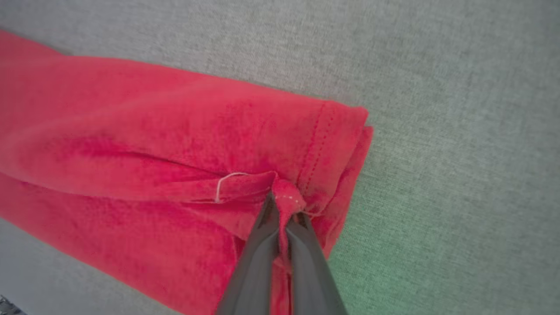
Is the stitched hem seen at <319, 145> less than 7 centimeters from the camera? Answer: no
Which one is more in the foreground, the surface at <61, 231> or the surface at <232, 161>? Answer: the surface at <232, 161>
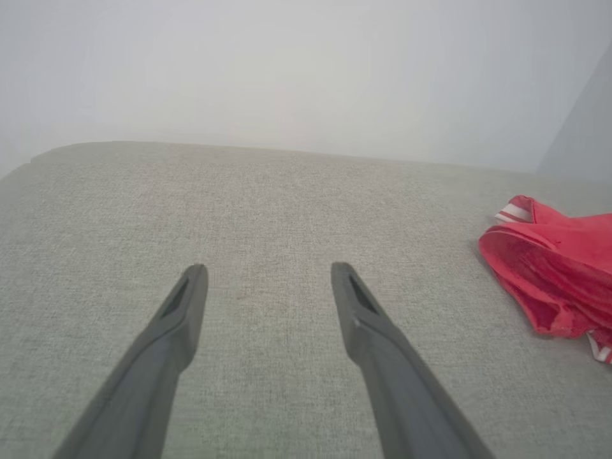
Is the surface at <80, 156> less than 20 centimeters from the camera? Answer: no
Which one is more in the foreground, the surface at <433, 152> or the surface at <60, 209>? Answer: the surface at <60, 209>
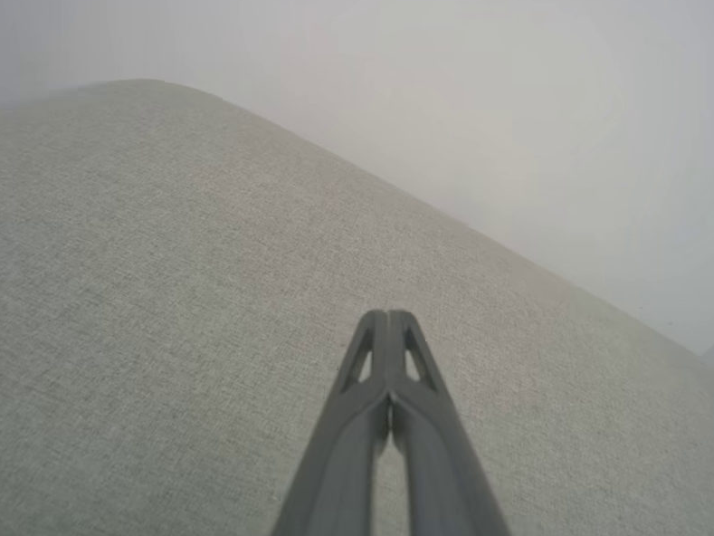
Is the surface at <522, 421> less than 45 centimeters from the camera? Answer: yes
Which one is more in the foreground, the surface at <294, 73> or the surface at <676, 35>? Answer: the surface at <676, 35>
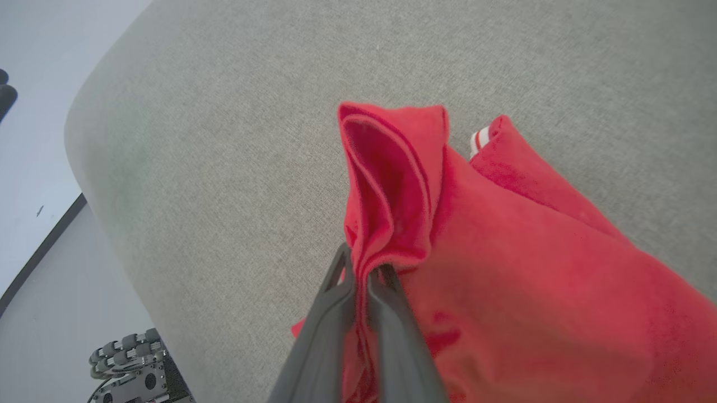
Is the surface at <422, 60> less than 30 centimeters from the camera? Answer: yes
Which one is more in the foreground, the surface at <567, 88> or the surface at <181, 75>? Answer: the surface at <567, 88>
